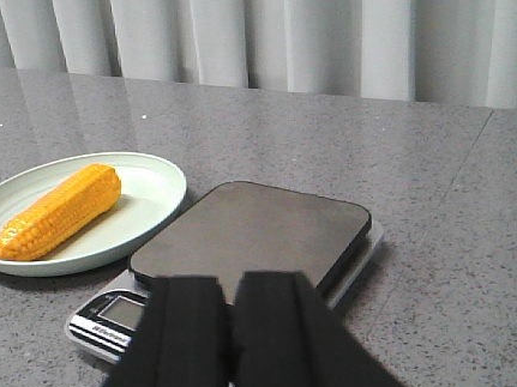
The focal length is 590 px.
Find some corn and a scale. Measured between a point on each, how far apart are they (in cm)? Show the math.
Corn: at (90, 191), depth ≈ 52.7 cm
Scale: at (247, 227), depth ≈ 44.3 cm
Gap in the image plane ≈ 13.8 cm
Depth gap = 52.7 - 44.3 = 8.4 cm
Straight-line distance = √(gap in the image plane² + depth gap²) = √(13.8² + 8.4²) = 16.2 cm
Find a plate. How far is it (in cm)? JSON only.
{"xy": [154, 185], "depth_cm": 57.6}
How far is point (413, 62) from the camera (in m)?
0.73
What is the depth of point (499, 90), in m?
0.69
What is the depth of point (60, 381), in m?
0.37
